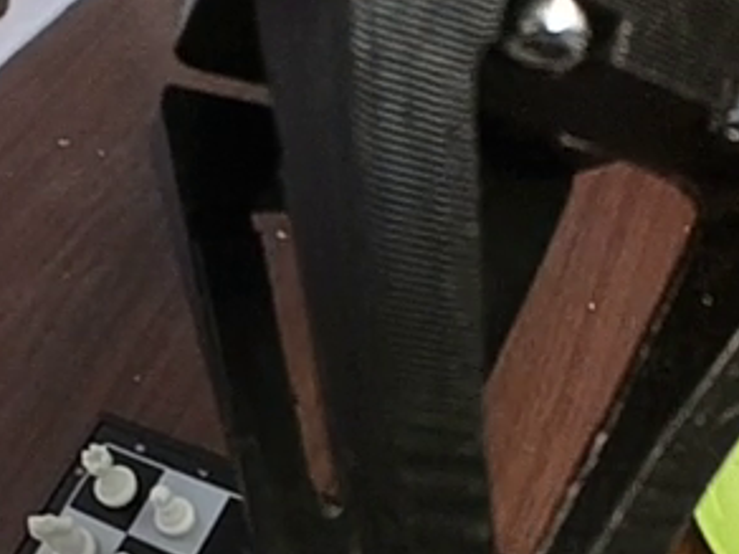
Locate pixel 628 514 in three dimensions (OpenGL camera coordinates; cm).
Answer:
(2.4, -2.2, -7.4)

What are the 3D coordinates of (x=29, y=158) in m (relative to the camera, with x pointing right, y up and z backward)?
(-0.219, 0.082, -0.523)

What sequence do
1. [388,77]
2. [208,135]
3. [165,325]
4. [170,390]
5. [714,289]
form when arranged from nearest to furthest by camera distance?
[388,77] < [714,289] < [208,135] < [170,390] < [165,325]

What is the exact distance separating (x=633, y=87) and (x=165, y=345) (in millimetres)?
359

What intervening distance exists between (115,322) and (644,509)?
373 mm

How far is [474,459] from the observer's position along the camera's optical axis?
67 millimetres

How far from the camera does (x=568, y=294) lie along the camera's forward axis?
39.4 cm

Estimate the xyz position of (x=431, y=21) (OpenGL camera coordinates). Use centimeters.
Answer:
(0.4, 1.8, -5.7)

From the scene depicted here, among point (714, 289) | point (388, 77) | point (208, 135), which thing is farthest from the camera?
point (208, 135)

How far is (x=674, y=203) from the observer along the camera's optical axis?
1.408 feet

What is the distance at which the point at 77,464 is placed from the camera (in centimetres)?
34.2

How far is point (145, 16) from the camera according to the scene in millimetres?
628

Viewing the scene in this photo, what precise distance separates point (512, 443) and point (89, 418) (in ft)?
0.630

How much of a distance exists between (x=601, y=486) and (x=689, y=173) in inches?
1.24

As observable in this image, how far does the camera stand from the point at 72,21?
642mm

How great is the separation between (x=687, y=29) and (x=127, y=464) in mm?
318

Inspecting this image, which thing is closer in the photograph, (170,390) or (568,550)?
(568,550)

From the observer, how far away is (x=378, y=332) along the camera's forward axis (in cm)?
6.3

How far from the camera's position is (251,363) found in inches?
4.56

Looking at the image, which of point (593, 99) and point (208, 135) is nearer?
point (593, 99)

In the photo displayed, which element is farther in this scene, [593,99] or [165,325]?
[165,325]

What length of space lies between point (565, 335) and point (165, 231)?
0.718 ft

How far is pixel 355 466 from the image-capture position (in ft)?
0.224
